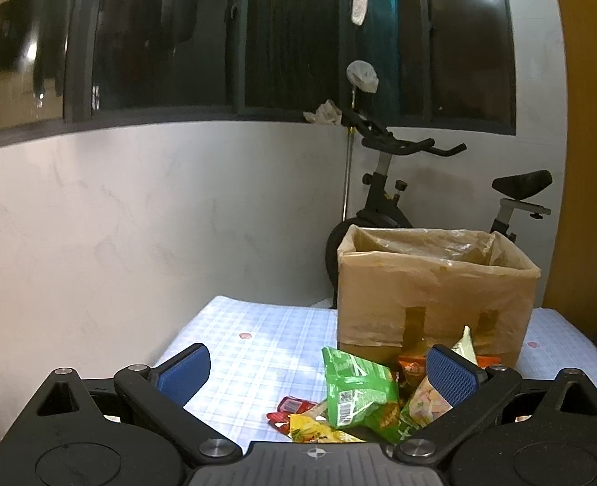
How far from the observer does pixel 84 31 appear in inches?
38.58

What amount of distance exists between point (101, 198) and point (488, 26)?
1.918 metres

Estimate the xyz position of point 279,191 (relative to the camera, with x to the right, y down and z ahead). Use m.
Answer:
(-0.092, -0.249, 1.637)

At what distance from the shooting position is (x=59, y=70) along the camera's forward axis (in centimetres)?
96.7

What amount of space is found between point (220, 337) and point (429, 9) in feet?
6.479

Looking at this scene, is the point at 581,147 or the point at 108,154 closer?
the point at 581,147

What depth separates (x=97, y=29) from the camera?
3.363ft

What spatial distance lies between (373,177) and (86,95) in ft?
4.341

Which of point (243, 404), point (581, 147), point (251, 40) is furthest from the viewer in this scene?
point (251, 40)

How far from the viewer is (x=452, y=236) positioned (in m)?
0.611

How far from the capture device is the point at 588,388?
0.063 metres

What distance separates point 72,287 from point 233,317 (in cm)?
71.1

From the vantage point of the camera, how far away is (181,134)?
4.094 feet

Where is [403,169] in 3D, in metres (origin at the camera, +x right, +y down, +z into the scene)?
(0.562, -0.402, 1.740)

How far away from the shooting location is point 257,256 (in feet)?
5.240

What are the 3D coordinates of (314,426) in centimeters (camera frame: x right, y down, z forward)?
(1.8, 22.3, 37.2)

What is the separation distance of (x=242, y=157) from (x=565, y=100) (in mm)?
1484

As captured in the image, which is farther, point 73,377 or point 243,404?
point 243,404

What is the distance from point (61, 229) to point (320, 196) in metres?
1.291

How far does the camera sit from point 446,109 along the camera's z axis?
160.2 centimetres

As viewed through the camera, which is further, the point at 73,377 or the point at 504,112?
the point at 504,112

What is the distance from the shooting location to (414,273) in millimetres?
446

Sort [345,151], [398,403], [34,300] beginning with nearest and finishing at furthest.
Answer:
[398,403] → [34,300] → [345,151]
